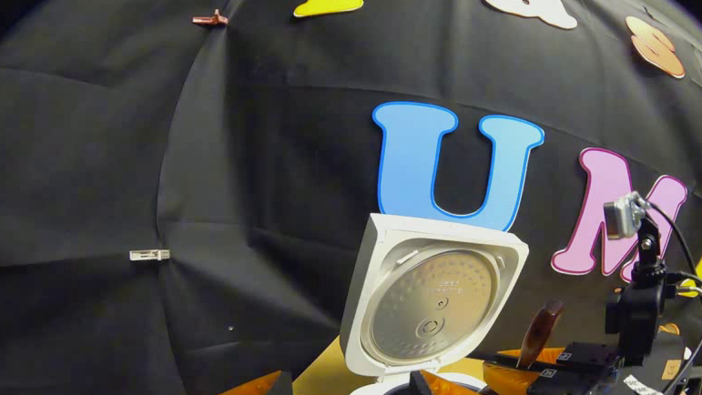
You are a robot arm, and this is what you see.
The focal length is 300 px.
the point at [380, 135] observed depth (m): 0.57
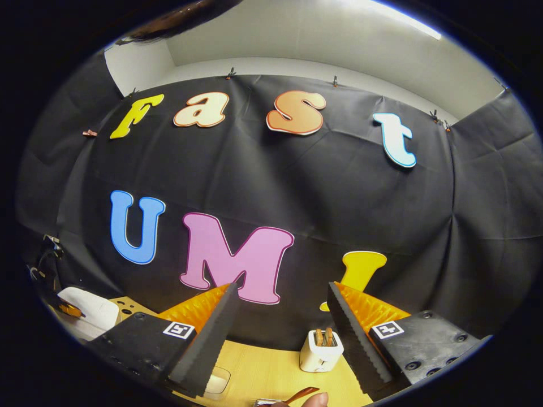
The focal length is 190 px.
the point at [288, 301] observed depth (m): 0.53
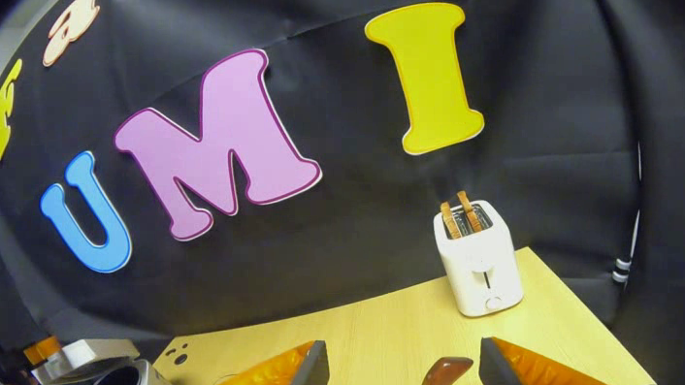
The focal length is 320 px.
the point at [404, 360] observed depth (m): 0.45
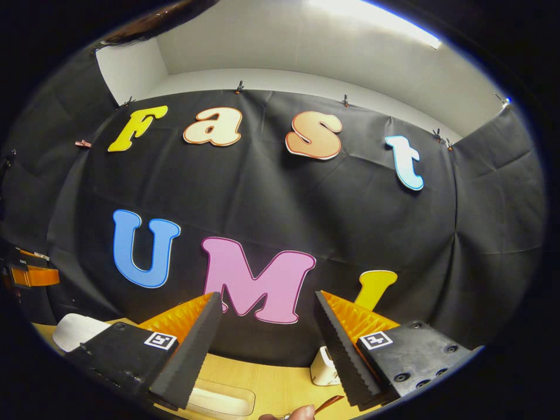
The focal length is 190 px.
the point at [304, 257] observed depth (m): 0.55
